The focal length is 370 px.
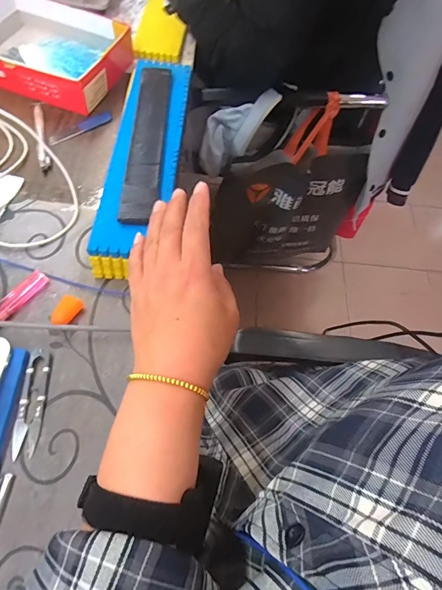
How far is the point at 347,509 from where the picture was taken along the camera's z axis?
0.195 meters

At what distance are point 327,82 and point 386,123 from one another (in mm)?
135

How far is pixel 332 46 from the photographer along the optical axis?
63.7cm

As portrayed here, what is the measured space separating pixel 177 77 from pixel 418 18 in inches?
16.31

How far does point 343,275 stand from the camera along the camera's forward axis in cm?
124.5

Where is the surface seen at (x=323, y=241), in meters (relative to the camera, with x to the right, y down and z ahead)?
(0.273, -0.144, 0.983)

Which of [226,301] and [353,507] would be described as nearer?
[353,507]

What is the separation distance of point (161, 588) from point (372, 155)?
2.508 feet

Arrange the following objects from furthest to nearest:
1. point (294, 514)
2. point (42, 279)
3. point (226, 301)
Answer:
point (42, 279)
point (226, 301)
point (294, 514)

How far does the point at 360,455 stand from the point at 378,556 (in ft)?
0.155

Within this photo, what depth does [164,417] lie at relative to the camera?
0.236m

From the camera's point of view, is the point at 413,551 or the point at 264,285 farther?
the point at 264,285

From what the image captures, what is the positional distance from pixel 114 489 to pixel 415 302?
1.222 metres

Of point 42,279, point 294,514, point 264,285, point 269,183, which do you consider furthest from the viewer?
point 264,285

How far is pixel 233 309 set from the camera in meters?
0.298

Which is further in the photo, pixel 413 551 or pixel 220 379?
pixel 220 379

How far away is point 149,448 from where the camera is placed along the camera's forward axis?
0.228 meters

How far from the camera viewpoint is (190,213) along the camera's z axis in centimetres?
30.2

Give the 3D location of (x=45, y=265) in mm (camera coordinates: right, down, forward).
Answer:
(-206, -34, 431)

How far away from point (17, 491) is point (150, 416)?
189 mm

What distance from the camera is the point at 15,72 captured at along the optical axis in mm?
523

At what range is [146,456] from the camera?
0.226 m

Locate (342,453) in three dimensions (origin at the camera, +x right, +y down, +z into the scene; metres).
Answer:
(0.071, 0.092, 0.213)
